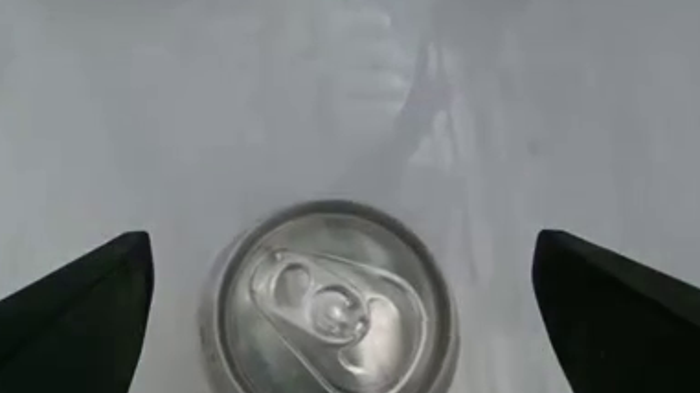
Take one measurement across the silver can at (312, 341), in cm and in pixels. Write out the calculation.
Real size ≈ 5.8 cm
Opposite edges: (214, 387), (443, 281)
Apparent size = sqrt((443 - 214)^2 + (387 - 281)^2) = 252 px
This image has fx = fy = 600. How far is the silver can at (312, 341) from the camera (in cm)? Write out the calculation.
Depth = focal length * real size / apparent size = 600 * 5.8 / 252 = 13.8 cm
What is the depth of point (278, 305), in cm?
13.7
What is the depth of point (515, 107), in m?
0.30
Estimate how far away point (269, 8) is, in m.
0.33
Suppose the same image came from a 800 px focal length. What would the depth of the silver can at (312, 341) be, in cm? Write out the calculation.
Depth = focal length * real size / apparent size = 800 * 5.8 / 252 = 18.4 cm
